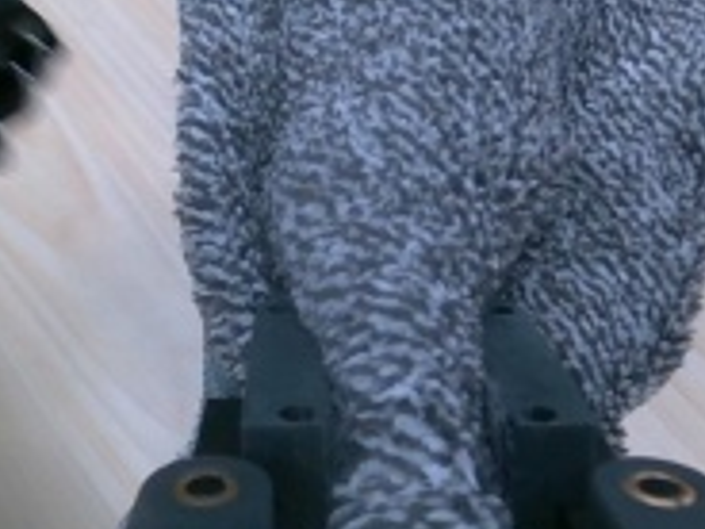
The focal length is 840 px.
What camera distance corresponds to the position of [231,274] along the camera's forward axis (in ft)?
0.346

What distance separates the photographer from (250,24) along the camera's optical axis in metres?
0.109

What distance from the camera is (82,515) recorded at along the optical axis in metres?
0.215

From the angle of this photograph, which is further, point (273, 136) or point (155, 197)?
point (155, 197)

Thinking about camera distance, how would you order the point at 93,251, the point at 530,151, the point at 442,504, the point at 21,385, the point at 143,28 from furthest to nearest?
the point at 143,28, the point at 93,251, the point at 21,385, the point at 530,151, the point at 442,504

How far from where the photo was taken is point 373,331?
0.278 feet

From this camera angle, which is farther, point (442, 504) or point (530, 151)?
point (530, 151)

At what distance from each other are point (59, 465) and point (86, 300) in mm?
55

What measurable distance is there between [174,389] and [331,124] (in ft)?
0.526

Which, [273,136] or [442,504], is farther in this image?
[273,136]

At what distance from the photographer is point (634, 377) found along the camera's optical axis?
10.3cm

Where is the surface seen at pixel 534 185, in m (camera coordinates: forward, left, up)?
(0.097, -0.021, 0.009)

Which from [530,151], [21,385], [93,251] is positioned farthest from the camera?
[93,251]

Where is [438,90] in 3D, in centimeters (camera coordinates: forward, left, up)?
(9.4, -0.9, 1.9)

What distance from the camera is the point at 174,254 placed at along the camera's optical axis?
0.875 feet

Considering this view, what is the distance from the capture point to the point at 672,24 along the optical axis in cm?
12.5

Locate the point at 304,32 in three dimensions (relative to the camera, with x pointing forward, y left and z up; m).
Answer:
(0.099, 0.006, 0.027)

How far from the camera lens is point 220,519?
6.5 cm

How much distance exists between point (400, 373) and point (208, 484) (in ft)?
0.072

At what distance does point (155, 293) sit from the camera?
258 mm

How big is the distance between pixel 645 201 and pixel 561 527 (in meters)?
0.053

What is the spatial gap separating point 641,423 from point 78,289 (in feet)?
0.564
